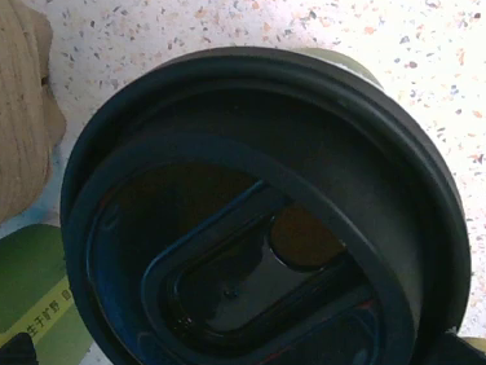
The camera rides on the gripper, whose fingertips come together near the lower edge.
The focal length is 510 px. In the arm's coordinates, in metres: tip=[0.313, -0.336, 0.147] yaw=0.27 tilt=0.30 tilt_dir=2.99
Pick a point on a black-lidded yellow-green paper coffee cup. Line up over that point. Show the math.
Black-lidded yellow-green paper coffee cup: pixel (260, 295)
Going straight down, the gripper lands at: (248, 331)
Gap right in the picture ≈ 0.002 m
Gap up in the picture ≈ 0.008 m
Picture right, in the arm's axes = (cos(yaw), sin(yaw)) = (cos(0.27), sin(0.27)) = (0.964, 0.267)
Picture up, in the arm's axes = (-sin(yaw), cos(yaw)) = (-0.267, 0.964)
Move = gap right × picture right + gap up × picture up = 0.002 × (0.964, 0.267) + 0.008 × (-0.267, 0.964) = (0.000, 0.008) m
New position = tip + move = (0.313, -0.336) + (0.000, 0.008) = (0.313, -0.328) m
Length of the move = √(0.000² + 0.008²) = 0.008 m
Already lined up (within 0.02 m)? 0.008 < 0.02, so yes
